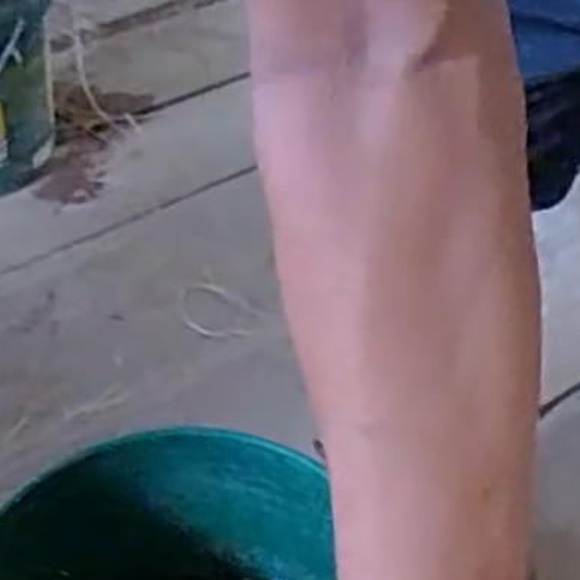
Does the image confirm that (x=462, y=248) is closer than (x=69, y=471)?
Yes

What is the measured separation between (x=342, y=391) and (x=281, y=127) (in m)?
0.086

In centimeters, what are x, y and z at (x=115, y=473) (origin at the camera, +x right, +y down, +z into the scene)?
(-12.6, 13.2, 74.1)

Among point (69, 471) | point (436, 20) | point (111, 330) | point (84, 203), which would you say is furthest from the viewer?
point (84, 203)

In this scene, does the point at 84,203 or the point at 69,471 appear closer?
the point at 69,471

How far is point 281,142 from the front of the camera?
1.083ft

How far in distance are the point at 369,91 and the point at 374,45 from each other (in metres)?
0.014

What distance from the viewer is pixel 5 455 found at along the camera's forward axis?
1.150 metres

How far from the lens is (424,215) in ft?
1.057

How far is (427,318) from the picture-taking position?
0.326 meters

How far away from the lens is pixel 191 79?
1883 millimetres

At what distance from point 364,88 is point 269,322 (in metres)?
1.024

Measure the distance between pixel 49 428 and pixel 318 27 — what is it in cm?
93.6

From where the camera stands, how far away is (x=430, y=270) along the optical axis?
323mm

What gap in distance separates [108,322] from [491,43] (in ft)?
3.439

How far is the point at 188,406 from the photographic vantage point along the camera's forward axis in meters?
1.237

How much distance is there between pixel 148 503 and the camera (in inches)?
29.45

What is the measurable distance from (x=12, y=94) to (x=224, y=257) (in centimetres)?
38.5

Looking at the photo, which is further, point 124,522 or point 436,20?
point 124,522

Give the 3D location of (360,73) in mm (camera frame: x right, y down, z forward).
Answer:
(22, -67, 320)

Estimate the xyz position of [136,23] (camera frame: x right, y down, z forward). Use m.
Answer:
(-0.290, -0.505, 1.914)

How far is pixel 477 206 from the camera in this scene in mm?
325

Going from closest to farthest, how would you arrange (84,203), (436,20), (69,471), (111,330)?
1. (436,20)
2. (69,471)
3. (111,330)
4. (84,203)
